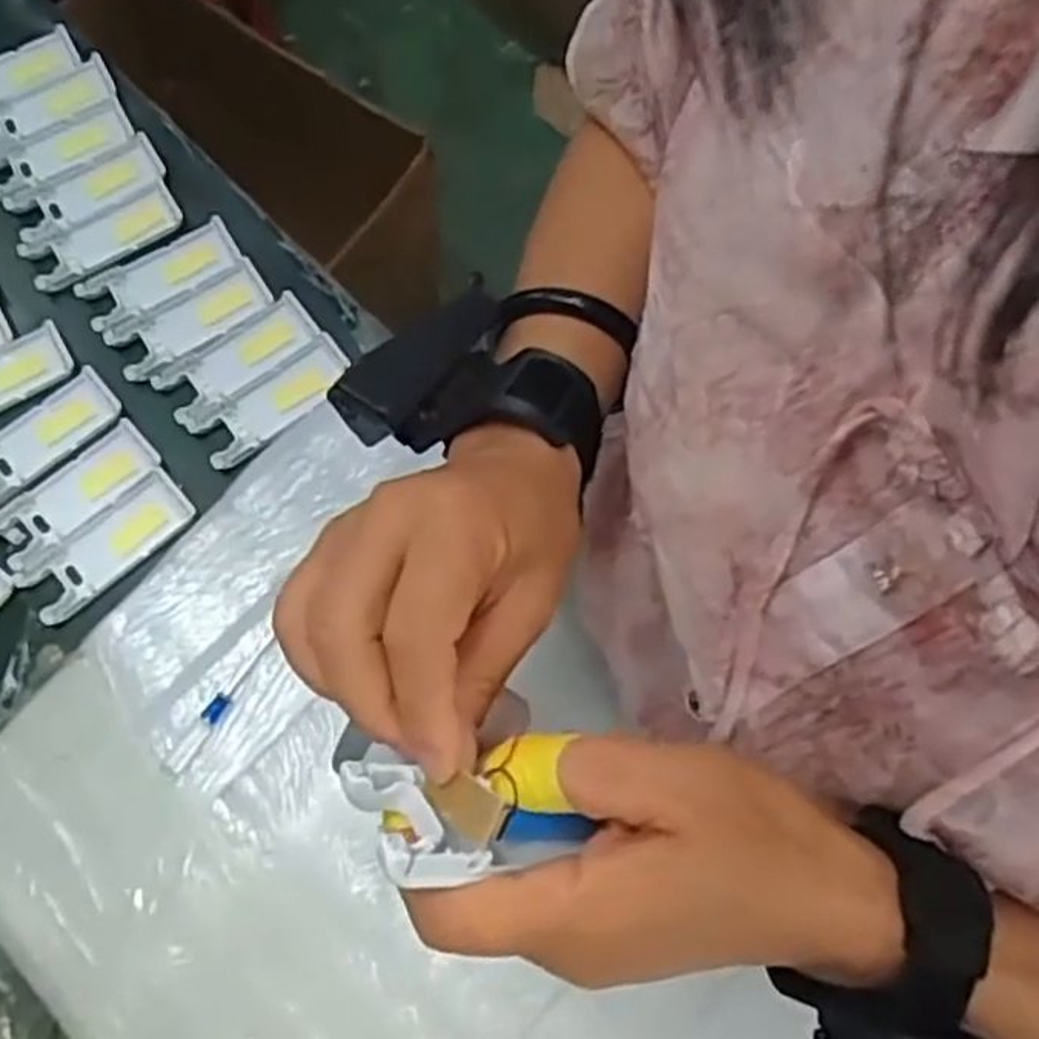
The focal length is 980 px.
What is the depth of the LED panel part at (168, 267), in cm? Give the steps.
Endpoints: (92, 323), (239, 248)
Actual span: about 10.8 cm
Apparent span = sqrt((239 - 92)^2 + (323 - 248)^2) = 165 px
Distance = focal length * actual span / apparent span = 980 * 10.8 / 165 = 64.1 cm
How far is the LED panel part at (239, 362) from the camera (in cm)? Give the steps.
Endpoints: (175, 419), (303, 307)
Actual span: about 10.8 cm
Apparent span = sqrt((303 - 175)^2 + (419 - 307)^2) = 170 px
Distance = focal length * actual span / apparent span = 980 * 10.8 / 170 = 62.3 cm
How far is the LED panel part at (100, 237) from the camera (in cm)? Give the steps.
Endpoints: (34, 279), (176, 203)
Actual span: about 10.8 cm
Apparent span = sqrt((176 - 34)^2 + (279 - 203)^2) = 161 px
Distance = focal length * actual span / apparent span = 980 * 10.8 / 161 = 65.7 cm
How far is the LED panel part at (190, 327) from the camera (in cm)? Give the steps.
Endpoints: (124, 375), (269, 290)
Actual span: about 11.0 cm
Apparent span = sqrt((269 - 124)^2 + (375 - 290)^2) = 168 px
Distance = focal length * actual span / apparent span = 980 * 11.0 / 168 = 64.2 cm
